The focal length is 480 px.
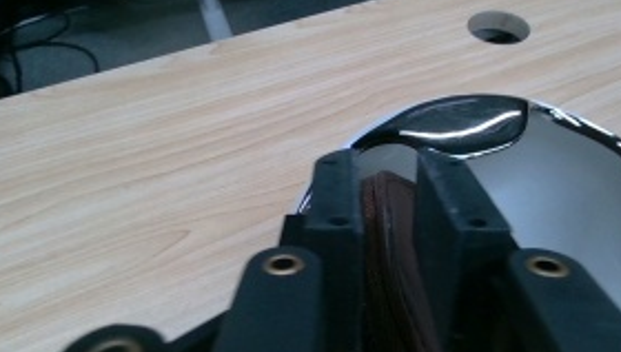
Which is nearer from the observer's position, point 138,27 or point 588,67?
point 588,67

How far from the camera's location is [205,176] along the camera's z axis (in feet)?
0.98

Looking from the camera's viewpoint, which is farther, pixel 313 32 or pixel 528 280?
pixel 313 32

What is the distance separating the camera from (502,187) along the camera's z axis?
19.2cm

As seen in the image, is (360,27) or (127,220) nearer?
(127,220)

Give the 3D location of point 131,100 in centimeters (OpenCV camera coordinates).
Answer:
(-12.7, -5.4, 35.1)

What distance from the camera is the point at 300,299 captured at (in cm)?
6.3

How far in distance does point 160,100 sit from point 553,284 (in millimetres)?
325

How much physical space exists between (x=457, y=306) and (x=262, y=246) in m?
0.19

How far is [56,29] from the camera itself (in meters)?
1.69

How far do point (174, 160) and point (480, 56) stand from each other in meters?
0.23

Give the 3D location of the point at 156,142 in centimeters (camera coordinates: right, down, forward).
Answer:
(-10.0, -2.2, 32.1)

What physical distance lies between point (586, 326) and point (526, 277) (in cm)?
1.1

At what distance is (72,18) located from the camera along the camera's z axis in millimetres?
1733

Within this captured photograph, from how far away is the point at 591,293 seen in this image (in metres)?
0.06

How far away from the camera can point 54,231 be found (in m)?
0.28

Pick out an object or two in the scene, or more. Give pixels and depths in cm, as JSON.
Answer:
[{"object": "bowl", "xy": [582, 189], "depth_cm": 17.1}]

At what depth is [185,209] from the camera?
0.931 feet
